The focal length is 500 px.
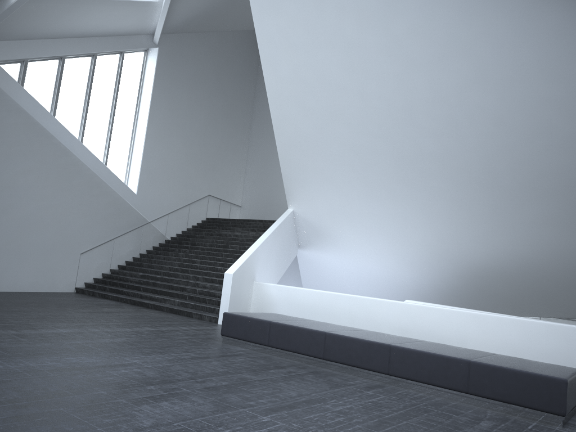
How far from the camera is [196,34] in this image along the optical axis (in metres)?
21.9

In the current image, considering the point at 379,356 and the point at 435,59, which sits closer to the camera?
the point at 379,356

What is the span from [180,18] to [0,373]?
16.6 meters

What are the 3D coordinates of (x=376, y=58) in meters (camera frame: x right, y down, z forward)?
(1.98, -3.51, 11.13)

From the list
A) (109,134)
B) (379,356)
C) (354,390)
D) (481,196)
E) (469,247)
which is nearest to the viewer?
(354,390)

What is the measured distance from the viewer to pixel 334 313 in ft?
40.5

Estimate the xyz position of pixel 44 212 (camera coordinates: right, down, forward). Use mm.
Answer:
(-7349, -93, 15034)

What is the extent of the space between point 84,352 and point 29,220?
9.04 metres

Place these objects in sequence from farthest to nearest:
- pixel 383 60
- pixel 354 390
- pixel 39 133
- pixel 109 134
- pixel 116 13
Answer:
pixel 109 134 → pixel 116 13 → pixel 39 133 → pixel 383 60 → pixel 354 390

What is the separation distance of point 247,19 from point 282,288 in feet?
52.5

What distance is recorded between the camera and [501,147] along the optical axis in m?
10.6

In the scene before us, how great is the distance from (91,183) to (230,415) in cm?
1365

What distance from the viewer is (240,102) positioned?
2608cm

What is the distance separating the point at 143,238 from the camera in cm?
1948

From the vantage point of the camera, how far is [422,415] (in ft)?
18.8

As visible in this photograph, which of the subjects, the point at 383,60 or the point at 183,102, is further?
the point at 183,102

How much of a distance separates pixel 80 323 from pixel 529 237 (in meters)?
10.1

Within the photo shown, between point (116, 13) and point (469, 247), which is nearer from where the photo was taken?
point (469, 247)

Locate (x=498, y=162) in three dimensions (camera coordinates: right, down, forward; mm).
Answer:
(4593, -1162, 10906)

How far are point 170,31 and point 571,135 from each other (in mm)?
15707

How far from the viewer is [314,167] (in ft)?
50.7

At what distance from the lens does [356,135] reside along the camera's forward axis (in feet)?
43.5

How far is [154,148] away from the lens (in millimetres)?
19724
